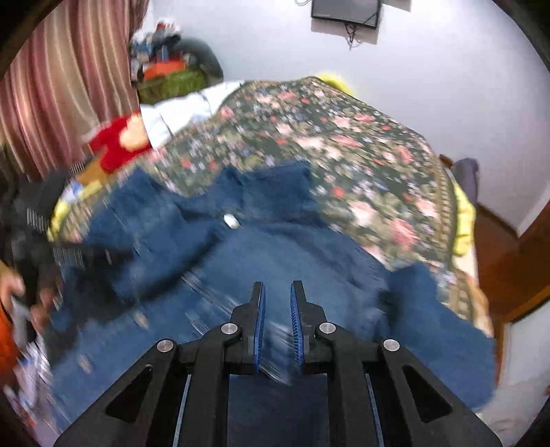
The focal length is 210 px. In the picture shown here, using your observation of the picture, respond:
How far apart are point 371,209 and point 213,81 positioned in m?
1.789

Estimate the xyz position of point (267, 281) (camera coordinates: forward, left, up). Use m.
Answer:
(0.247, 0.012, -0.059)

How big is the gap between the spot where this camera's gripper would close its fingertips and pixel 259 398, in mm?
104

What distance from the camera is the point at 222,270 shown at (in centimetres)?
26.4

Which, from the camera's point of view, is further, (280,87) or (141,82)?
(141,82)

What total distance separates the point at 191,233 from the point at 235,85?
68.5 cm

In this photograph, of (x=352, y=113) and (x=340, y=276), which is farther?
(x=352, y=113)

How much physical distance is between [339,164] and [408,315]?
26.4 centimetres

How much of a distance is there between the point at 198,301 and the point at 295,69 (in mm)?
1528

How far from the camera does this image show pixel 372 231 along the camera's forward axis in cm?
27.7

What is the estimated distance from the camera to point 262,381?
5.92 inches

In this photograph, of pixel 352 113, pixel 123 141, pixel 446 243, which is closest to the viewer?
pixel 446 243

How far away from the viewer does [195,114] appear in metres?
0.580

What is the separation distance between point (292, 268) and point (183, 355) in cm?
20.0

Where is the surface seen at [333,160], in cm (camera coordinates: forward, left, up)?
(33.9, -9.6, 12.3)

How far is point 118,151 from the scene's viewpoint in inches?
18.11

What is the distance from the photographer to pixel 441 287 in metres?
0.216

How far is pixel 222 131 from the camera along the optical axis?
51.0 centimetres

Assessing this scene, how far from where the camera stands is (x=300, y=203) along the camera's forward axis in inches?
11.49

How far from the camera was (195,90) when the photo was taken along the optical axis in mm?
1324

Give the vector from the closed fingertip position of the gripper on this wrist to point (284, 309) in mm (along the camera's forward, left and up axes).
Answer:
(87, -6, -46)

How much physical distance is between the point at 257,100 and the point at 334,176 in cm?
45.3

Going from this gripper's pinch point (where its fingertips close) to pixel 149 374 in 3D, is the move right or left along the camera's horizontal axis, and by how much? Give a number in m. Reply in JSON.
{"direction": "left", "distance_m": 0.044}

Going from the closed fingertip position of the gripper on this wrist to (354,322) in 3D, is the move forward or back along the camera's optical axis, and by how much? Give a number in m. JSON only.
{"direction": "forward", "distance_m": 0.066}

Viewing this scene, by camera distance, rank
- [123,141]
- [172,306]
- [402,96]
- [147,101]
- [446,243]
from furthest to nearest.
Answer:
[147,101]
[402,96]
[123,141]
[446,243]
[172,306]

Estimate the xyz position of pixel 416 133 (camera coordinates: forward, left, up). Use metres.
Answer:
(0.578, -0.502, 0.355)

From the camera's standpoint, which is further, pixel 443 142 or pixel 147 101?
pixel 147 101
